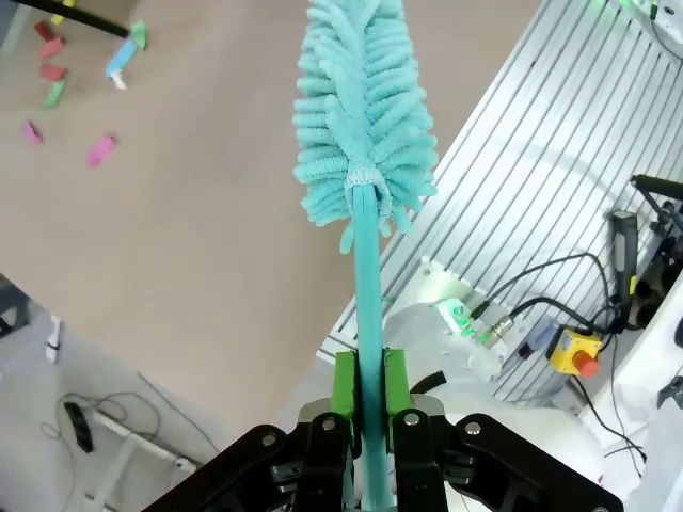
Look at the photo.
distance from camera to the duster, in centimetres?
15.9
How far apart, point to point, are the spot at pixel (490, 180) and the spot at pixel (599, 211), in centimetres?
22.1
